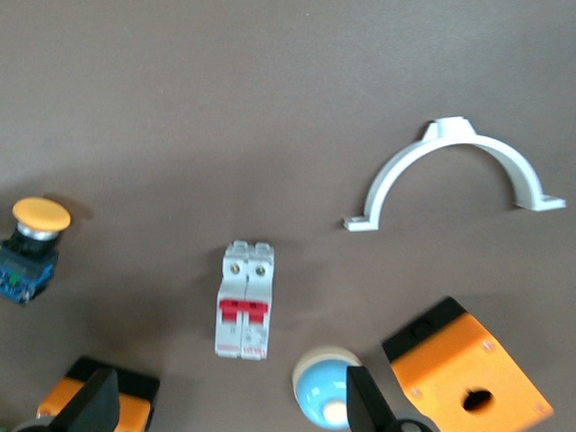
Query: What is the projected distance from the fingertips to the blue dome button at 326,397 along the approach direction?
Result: Still 12.8 centimetres.
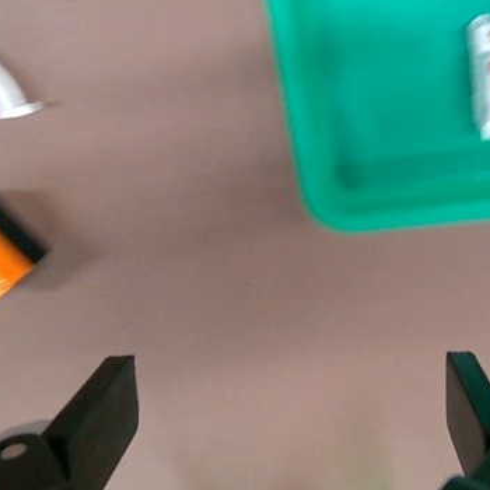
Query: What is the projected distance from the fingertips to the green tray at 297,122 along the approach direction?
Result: Still 25.2 centimetres.
